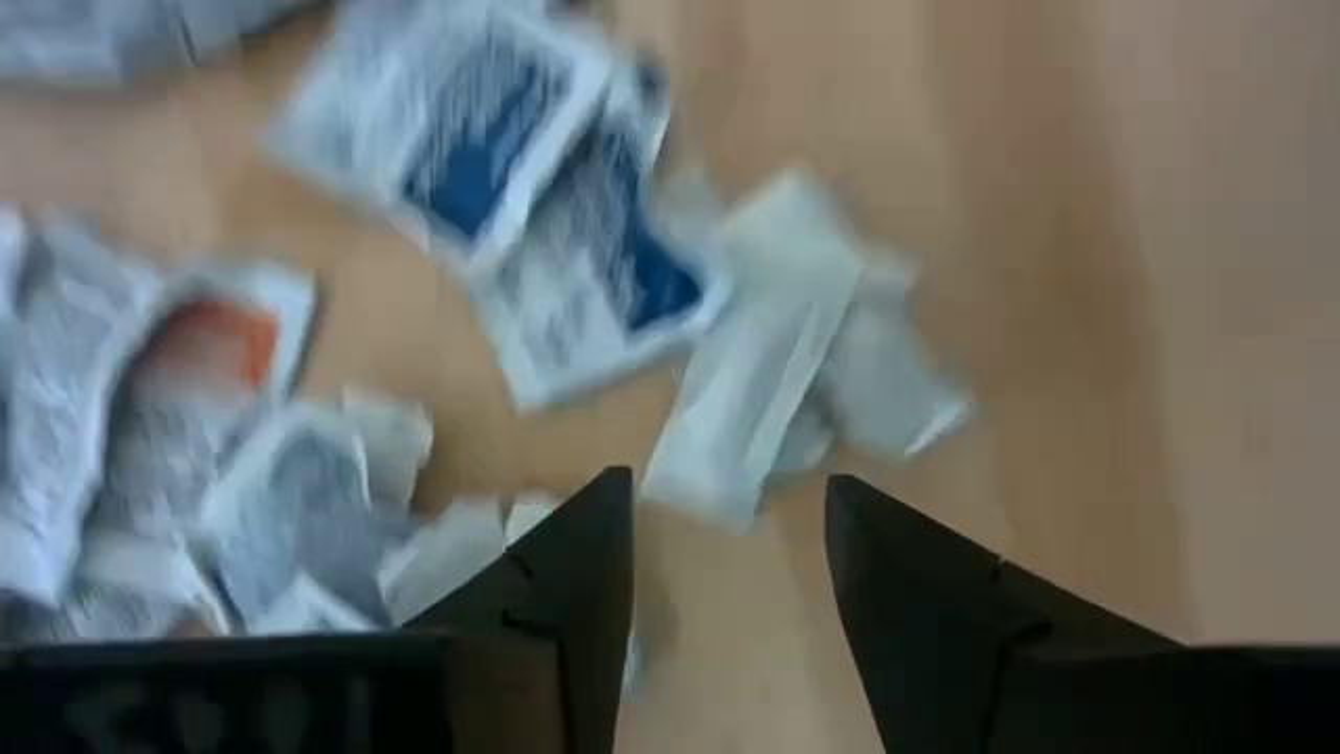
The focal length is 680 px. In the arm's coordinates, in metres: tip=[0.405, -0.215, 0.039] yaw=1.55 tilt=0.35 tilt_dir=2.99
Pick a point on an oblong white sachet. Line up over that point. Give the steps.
Oblong white sachet: at (746, 398)
Going straight down, the gripper lands at: (725, 484)
Error right in the picture ≈ 0.003 m
Error up in the picture ≈ 0.016 m
Picture right, in the arm's axes = (cos(yaw), sin(yaw)) = (cos(1.55), sin(1.55)) = (0.021, 1.000)
Picture up, in the arm's axes = (-sin(yaw), cos(yaw)) = (-1.000, 0.021)
Move = error right × picture right + error up × picture up = 0.003 × (0.021, 1.000) + 0.016 × (-1.000, 0.021) = (-0.016, 0.003) m
Target = tip + move = (0.405, -0.215) + (-0.016, 0.003) = (0.389, -0.212) m
Length of the move = √((-0.016)² + 0.003²) = 0.016 m
Lined up already (within 0.02 m)? 0.016 < 0.02, so yes
